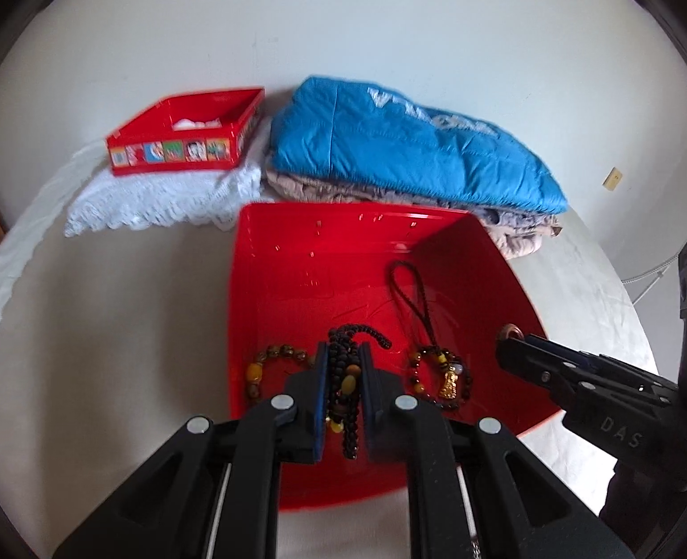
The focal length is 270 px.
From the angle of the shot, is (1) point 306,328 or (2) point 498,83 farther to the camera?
(2) point 498,83

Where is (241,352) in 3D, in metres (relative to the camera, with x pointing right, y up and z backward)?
(-0.069, -0.049, -0.171)

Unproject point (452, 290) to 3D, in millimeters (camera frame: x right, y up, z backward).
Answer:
(123, -12, -291)

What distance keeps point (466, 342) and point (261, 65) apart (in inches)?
22.76

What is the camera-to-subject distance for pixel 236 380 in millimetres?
145

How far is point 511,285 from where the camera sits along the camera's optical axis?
9.10 inches

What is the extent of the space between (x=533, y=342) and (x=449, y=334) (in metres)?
0.116

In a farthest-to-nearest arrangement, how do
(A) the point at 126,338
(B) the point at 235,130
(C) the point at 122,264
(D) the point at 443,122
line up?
(D) the point at 443,122, (B) the point at 235,130, (C) the point at 122,264, (A) the point at 126,338

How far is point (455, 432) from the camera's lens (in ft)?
0.210

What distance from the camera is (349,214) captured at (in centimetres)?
25.7

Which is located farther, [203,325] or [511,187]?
[511,187]

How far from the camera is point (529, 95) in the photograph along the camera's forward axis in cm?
42.8

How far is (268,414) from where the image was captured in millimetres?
66

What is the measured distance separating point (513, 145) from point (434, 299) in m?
0.318

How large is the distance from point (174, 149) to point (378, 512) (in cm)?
45.6

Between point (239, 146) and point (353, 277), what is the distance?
241 millimetres

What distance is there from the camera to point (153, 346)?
0.190m

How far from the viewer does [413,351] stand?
0.778 feet

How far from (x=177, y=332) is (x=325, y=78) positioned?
425mm

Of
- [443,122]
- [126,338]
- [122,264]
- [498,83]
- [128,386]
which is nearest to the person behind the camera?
[128,386]

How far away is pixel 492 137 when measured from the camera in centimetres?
34.5

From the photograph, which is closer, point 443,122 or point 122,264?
point 122,264

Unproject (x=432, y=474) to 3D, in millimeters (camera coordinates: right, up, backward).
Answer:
(19, -41, -45)
